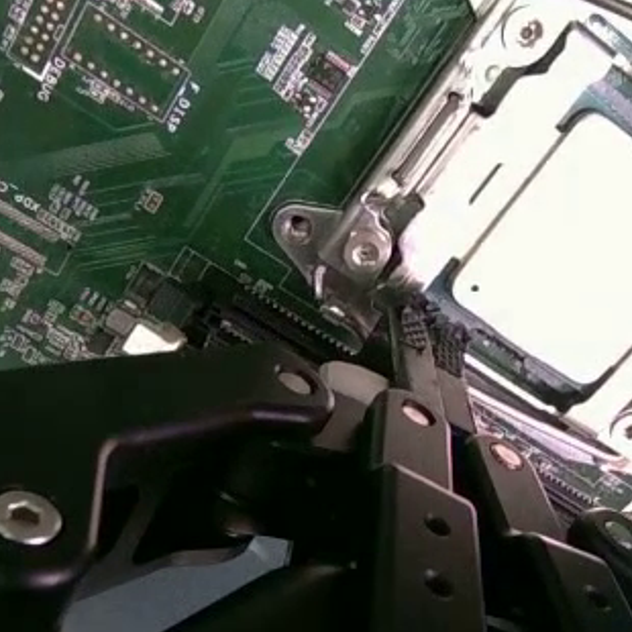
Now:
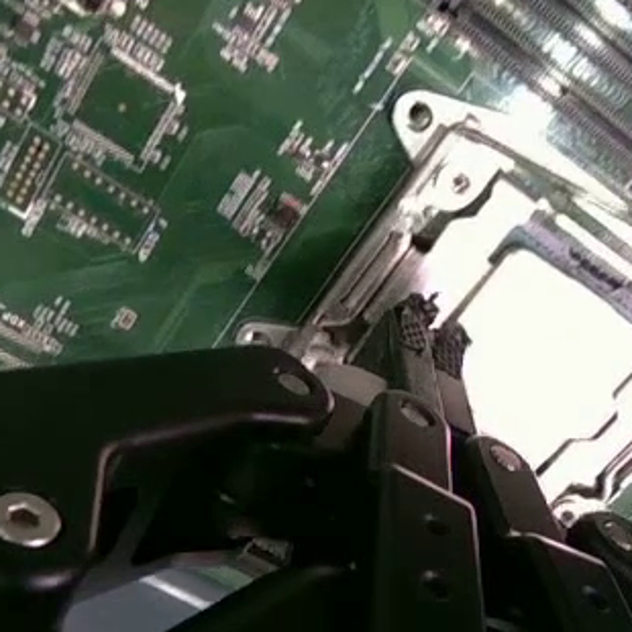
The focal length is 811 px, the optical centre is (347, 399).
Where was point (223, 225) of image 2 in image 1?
[262, 89]
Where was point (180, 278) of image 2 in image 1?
[212, 152]
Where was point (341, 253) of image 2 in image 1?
[393, 121]
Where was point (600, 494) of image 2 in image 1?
out of view
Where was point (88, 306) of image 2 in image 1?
[110, 186]
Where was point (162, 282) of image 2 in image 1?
[192, 157]
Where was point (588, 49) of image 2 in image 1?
out of view
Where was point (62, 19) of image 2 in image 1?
out of view
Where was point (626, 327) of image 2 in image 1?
out of view
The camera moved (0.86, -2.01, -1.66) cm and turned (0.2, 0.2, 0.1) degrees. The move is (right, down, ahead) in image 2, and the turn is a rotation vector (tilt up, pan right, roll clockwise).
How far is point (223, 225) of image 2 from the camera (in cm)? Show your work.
Same point in image 1: (262, 89)
Lens distortion: small
With the camera's turn undone = (262, 89) rotated by (-0.2, -0.2, -0.1) degrees = (259, 92)
Disparity in y = 92 - 225 = -133 px
Pixels from centre = 92 - 399 = -307 px
Depth = (focal length * move down - pixels from centre * move ahead) / disparity = (811 * (-2.01) - (-307) * (-1.66)) / (-133) = (-1630.11 - 509.62) / (-133) = -2139.73 / (-133) = 16.1 cm
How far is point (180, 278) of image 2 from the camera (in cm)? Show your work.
Same point in image 1: (212, 152)
Lens distortion: small
With the camera's turn undone = (212, 152) rotated by (-0.2, -0.2, -0.1) degrees = (209, 155)
Disparity in y = 155 - 278 = -123 px
Pixels from centre = 155 - 399 = -244 px
Depth = (focal length * move down - pixels from centre * move ahead) / disparity = (811 * (-2.01) - (-244) * (-1.66)) / (-123) = (-1630.11 - 405.04) / (-123) = -2035.15 / (-123) = 16.5 cm
